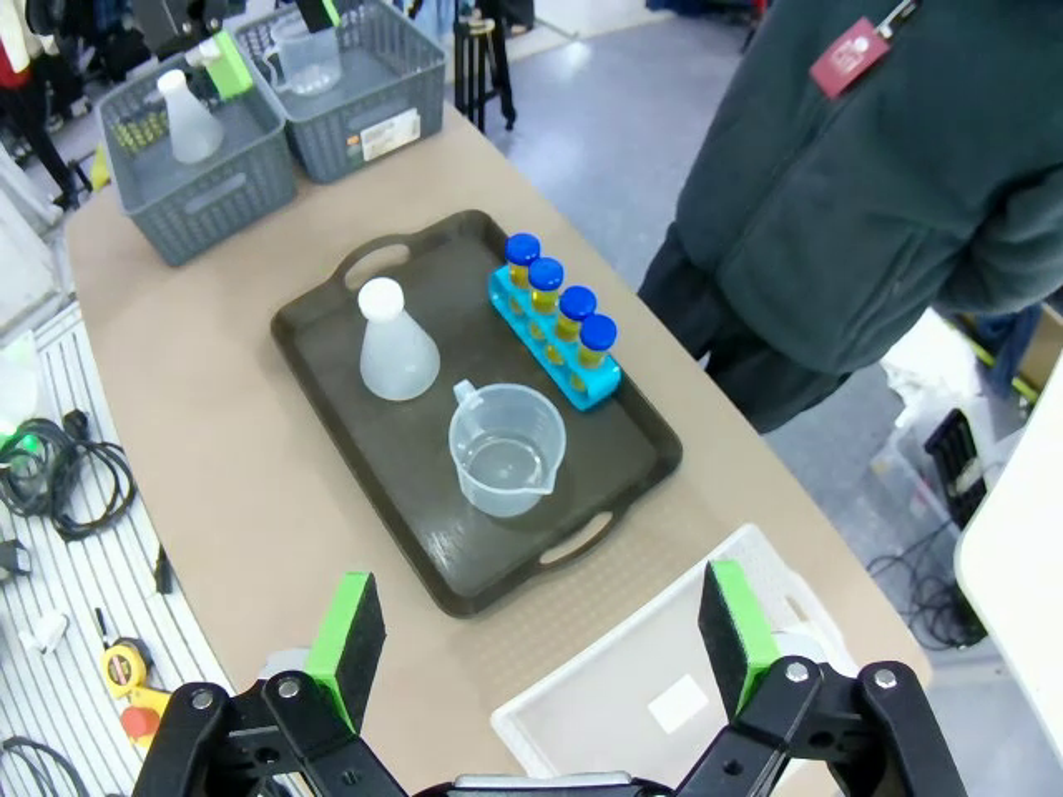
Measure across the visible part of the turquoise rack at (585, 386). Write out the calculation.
Physical size ≈ 17.6 cm
Edges: (501, 267), (605, 397)
Apparent size = √((605 - 501)² + (397 - 267)²) = 166 px
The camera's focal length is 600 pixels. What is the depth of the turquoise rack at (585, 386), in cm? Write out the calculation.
Distance = focal length × physical size / apparent size = 600 × 17.6 / 166 = 63.6 cm
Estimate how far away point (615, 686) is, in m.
0.527
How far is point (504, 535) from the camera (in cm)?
57.2
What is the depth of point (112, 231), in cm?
69.0
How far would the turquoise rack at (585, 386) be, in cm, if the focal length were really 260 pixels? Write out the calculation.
Distance = focal length × physical size / apparent size = 260 × 17.6 / 166 = 27.6 cm
